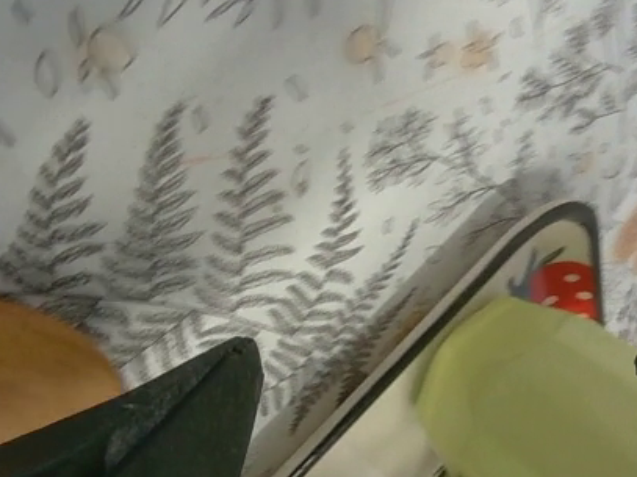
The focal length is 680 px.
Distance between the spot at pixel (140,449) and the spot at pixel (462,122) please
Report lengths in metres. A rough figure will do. 0.13 metres
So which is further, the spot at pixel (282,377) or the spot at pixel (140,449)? the spot at pixel (282,377)
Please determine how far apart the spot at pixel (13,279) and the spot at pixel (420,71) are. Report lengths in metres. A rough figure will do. 0.10 metres
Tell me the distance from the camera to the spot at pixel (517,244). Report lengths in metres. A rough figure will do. 0.21 metres
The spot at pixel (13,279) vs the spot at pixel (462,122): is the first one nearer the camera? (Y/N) Y
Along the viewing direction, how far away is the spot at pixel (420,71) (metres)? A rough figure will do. 0.17 metres
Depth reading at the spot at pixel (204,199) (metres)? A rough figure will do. 0.15 metres
